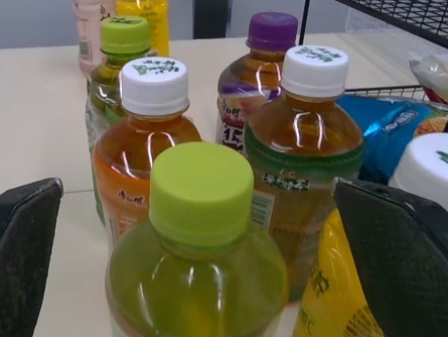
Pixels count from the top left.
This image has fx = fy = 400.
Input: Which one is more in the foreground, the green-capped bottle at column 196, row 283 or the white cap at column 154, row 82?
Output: The green-capped bottle.
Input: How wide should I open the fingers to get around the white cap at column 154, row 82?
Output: 1.2 in.
